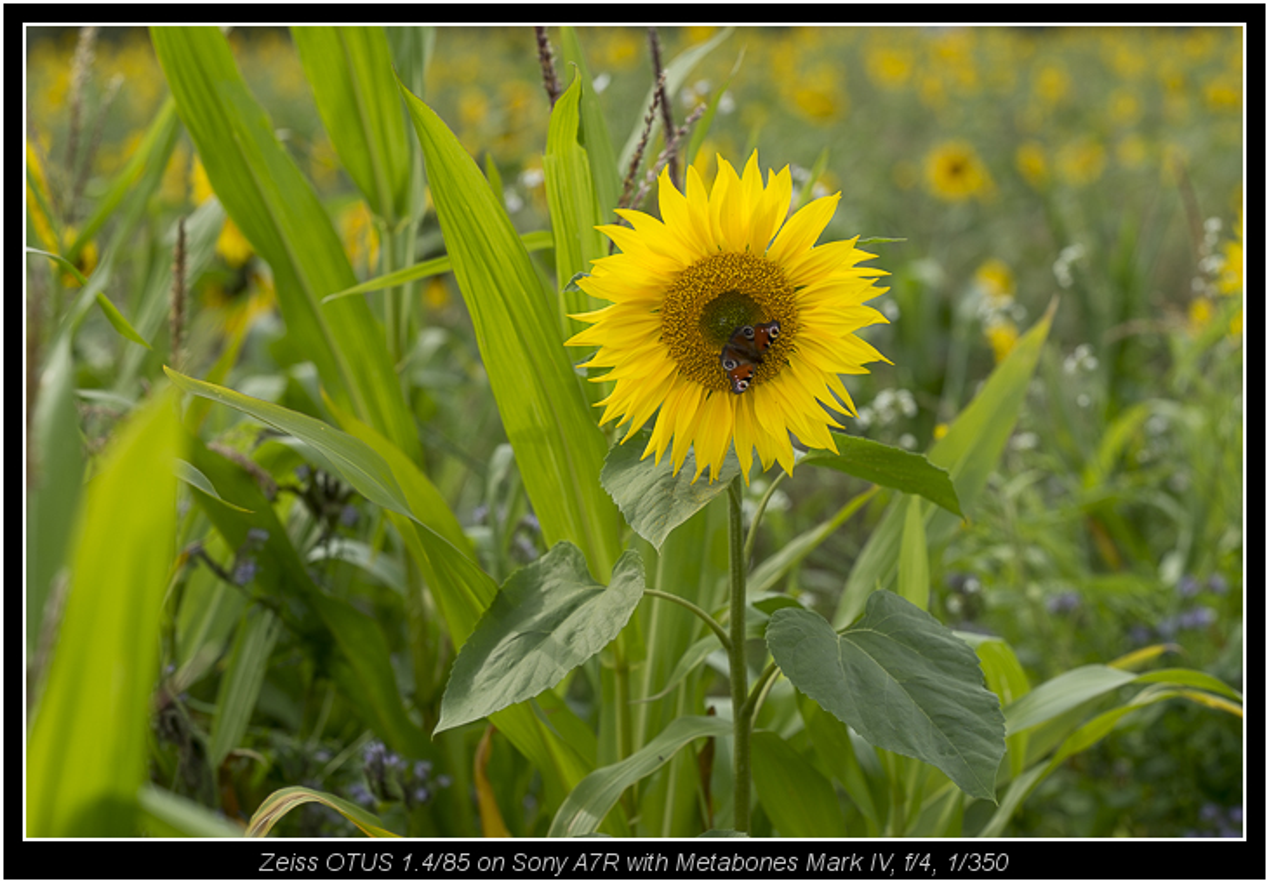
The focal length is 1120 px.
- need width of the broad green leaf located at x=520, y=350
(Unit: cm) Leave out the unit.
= 4.8
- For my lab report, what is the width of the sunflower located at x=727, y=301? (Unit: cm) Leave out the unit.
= 16.1
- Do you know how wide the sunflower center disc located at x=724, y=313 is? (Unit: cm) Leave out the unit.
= 6.6
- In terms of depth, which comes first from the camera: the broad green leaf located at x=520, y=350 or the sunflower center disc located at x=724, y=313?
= sunflower center disc
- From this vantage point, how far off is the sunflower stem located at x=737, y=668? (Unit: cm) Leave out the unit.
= 59.1
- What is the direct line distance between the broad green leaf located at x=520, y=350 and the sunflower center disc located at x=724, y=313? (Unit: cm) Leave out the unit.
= 16.0
